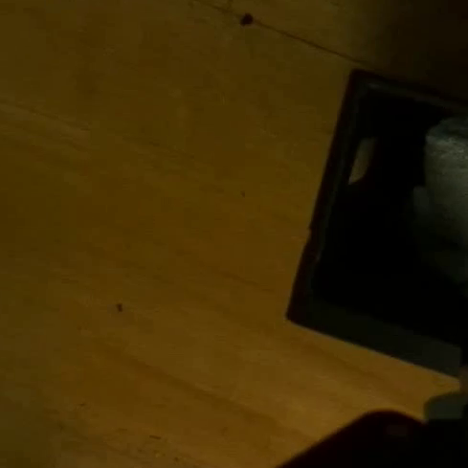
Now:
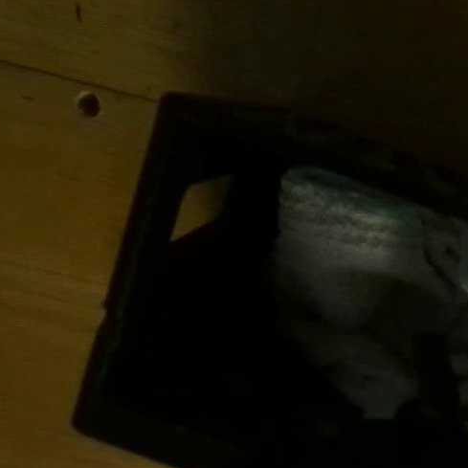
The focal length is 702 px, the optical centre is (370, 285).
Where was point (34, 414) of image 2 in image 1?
[12, 230]
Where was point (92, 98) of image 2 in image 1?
out of view
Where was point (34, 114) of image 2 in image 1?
out of view
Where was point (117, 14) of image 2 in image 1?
out of view
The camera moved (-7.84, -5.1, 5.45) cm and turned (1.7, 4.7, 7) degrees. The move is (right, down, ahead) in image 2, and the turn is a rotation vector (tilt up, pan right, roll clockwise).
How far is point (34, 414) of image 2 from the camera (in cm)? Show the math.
Match in image 1: (12, 230)
Lens distortion: small
With the camera's turn undone = (12, 230) rotated by (-1.7, -4.7, -7) degrees = (-66, 298)
Shift in y = 298 − 414 = -116 px
Pixels from centre = 298 − 285 = 13 px
Depth = (focal length × move down − pixels from centre × move ahead) / shift = (702 × (-5.1) − 13 × 5.45) / (-116) = (-3580.2 − 70.85) / (-116) = -3651.05 / (-116) = 31.5 cm
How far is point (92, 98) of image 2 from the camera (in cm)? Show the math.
Match in image 1: out of view, so can't triangulate
Estimated depth ≈ 27.6 cm
